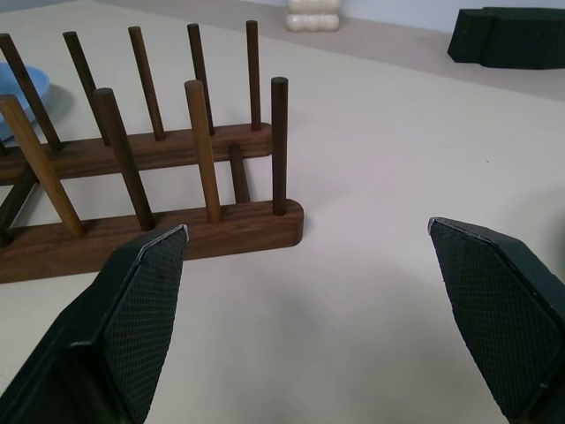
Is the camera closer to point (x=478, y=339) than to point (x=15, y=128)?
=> Yes
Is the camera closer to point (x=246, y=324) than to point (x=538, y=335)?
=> No
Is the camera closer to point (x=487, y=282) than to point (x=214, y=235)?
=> Yes
